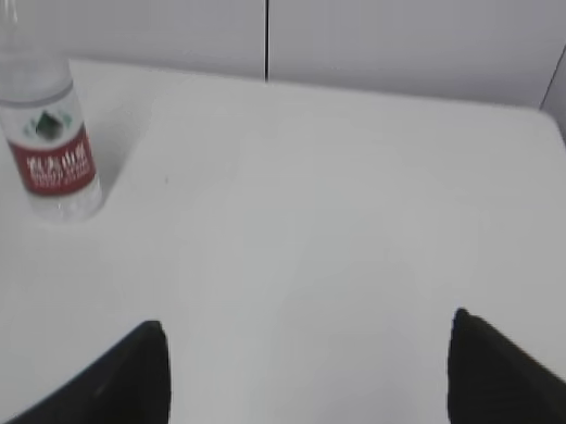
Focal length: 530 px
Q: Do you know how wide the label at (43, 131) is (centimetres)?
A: 6.0 cm
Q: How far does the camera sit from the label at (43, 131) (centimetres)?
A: 41.8 cm
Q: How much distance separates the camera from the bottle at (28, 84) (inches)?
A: 15.6 in
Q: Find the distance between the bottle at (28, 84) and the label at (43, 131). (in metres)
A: 0.037 m
